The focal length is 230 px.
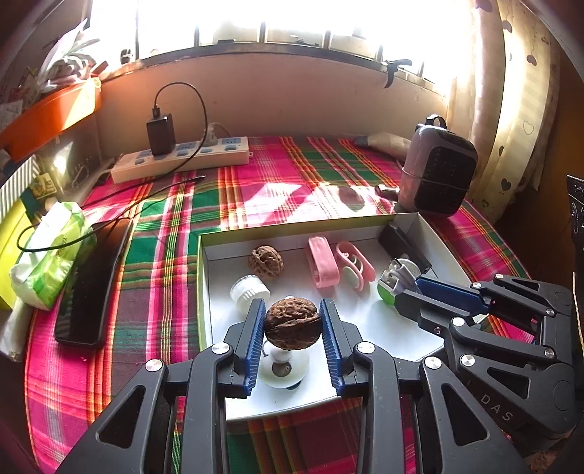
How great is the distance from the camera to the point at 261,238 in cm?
20.0

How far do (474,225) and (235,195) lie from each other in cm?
40.6

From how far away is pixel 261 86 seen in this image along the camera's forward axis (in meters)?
0.381

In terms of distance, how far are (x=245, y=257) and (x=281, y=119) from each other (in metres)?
0.375

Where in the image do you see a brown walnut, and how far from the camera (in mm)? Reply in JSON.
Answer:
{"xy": [293, 323], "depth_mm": 104}

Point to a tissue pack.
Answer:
[47,255]

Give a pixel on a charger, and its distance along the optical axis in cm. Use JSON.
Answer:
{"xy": [160, 135], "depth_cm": 28.6}

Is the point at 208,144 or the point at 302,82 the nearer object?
the point at 208,144

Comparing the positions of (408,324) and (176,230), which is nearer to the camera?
(408,324)

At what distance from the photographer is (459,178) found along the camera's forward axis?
0.237 metres

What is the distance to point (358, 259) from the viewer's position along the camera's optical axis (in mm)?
205

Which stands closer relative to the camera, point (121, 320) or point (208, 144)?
point (121, 320)

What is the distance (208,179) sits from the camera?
30.3 centimetres

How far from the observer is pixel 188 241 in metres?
0.218

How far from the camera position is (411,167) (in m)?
0.251

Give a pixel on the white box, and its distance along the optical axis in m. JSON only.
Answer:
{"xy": [444, 252], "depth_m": 0.202}

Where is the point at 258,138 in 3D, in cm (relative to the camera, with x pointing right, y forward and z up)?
(-7.2, 43.2, 23.1)

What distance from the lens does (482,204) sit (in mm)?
406

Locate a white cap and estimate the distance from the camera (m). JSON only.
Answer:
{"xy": [249, 288], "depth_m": 0.158}

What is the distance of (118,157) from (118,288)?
0.405 m

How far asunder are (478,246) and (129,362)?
0.458m

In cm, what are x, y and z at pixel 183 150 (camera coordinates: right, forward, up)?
(-18.4, 32.3, 16.5)

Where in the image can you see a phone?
(91, 281)
